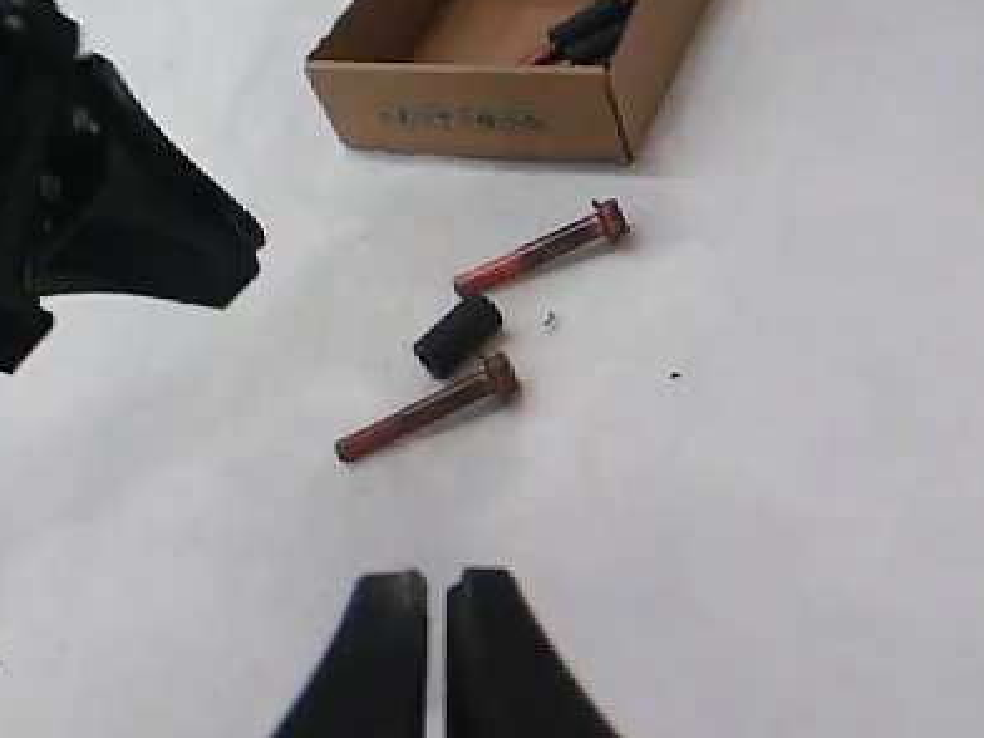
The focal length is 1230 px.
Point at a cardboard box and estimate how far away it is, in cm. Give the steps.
Pixel: (478, 116)
Endpoints: (340, 15), (704, 15)
Size in pixels = 704 - 340 = 364 px
Real size ≈ 16.8 cm
Distance from the camera = focal length · real size / size in pixels = 1230 · 16.8 / 364 = 56.8 cm
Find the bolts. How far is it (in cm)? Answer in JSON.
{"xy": [427, 415], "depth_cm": 45.9}
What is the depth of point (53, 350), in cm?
56.2
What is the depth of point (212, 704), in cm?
41.4
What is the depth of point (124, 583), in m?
0.459
